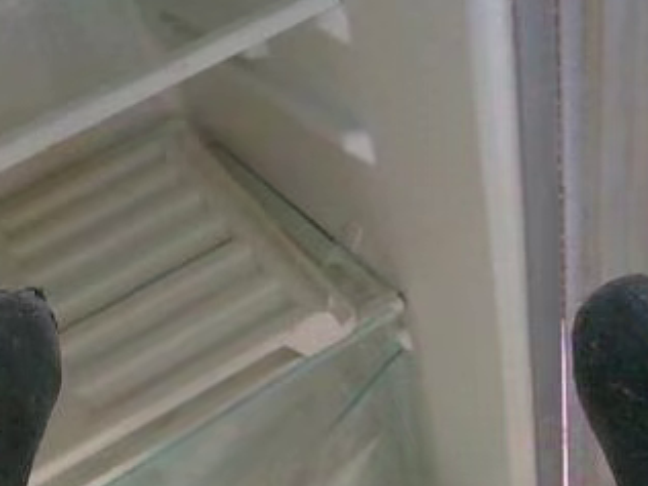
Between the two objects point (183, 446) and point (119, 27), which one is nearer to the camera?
point (183, 446)

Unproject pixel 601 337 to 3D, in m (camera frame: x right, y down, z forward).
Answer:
(0.032, 0.011, 0.097)

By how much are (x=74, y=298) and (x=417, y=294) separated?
0.206m

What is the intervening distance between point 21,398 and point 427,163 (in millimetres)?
309

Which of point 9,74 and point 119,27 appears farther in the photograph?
point 119,27

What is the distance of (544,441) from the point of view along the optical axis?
437 millimetres

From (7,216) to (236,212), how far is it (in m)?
0.173

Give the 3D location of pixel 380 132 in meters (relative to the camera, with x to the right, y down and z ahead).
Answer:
(0.026, -0.052, 0.400)

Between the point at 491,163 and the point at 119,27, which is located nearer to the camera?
the point at 491,163

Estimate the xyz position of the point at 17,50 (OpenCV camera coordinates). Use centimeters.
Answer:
(-12.8, -8.0, 34.1)

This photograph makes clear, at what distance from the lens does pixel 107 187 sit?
0.576m

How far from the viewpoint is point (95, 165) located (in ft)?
1.967

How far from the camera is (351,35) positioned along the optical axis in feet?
1.236

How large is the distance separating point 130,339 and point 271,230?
0.363ft

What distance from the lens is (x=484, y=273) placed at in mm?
392

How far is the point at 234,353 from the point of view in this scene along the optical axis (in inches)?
17.23

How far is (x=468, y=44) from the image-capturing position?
0.317 metres

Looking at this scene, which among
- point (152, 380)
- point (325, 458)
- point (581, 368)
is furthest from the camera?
point (325, 458)

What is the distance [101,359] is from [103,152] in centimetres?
20.8

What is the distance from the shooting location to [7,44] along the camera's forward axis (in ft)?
1.112

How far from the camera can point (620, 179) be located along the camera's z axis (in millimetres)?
300

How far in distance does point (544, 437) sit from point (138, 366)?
0.718 ft

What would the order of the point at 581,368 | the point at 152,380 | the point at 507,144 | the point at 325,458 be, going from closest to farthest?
the point at 581,368, the point at 507,144, the point at 152,380, the point at 325,458
